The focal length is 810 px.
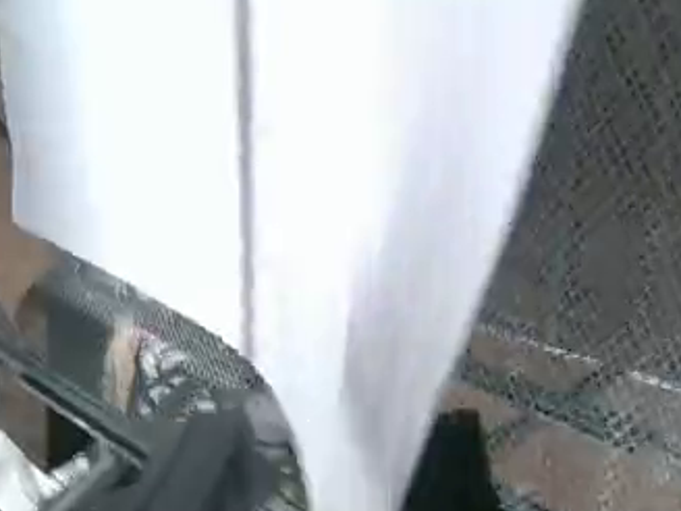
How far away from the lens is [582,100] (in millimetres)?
333

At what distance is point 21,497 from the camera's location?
3.191 ft

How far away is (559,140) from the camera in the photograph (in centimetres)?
34.7

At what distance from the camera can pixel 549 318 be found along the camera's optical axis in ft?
1.254

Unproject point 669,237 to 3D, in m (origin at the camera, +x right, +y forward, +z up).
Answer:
(0.138, 0.331, 0.007)

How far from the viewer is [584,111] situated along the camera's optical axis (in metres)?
0.335

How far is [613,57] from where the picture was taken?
318 mm

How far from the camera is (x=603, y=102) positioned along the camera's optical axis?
328 mm

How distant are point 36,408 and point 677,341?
1.736 feet

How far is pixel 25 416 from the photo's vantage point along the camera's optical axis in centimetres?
70.0

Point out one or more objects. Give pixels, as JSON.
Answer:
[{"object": "paper", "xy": [270, 3]}]

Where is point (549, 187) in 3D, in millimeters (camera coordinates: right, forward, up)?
(95, 359, 31)
